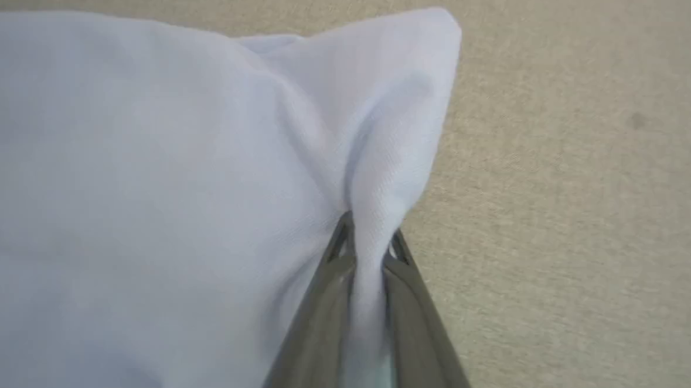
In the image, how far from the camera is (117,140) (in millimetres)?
148

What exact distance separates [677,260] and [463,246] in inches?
4.97

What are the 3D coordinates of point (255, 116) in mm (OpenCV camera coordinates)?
(-44, -39, 146)

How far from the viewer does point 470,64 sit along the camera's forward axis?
18.0cm

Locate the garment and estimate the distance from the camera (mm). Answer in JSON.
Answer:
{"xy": [157, 189], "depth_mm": 142}

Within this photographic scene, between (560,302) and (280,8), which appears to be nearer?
(560,302)

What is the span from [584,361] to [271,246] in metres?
0.16

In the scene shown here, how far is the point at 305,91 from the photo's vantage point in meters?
0.14

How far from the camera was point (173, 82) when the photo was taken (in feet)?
0.50

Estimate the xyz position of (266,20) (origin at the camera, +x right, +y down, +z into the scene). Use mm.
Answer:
(-50, -112, 188)

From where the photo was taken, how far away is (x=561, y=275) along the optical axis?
14.5 cm

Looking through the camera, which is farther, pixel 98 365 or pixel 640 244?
pixel 640 244

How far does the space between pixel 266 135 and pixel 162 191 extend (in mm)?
57

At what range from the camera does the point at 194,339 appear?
0.418 feet

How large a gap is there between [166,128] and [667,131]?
11.73 inches

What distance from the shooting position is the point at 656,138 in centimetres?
16.7

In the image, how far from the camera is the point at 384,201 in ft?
0.30

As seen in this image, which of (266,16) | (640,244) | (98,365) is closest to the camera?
(98,365)
